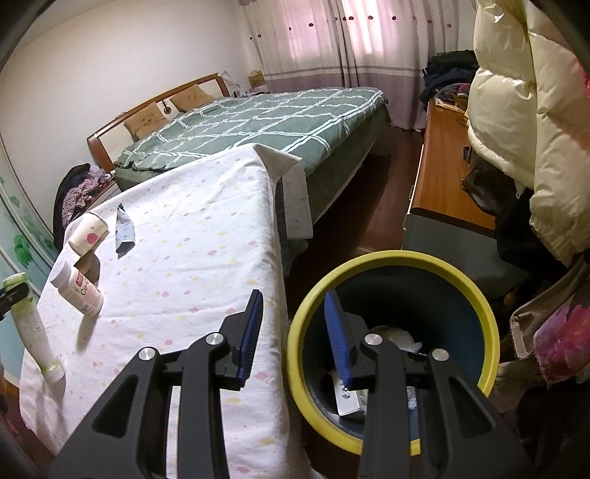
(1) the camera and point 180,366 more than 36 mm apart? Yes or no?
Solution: Yes
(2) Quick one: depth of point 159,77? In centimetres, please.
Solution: Approx. 181.1 cm
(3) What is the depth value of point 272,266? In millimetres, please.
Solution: Approx. 244 mm
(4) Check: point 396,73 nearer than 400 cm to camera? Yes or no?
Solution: Yes
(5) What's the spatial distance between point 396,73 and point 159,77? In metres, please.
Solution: Approx. 2.771 m
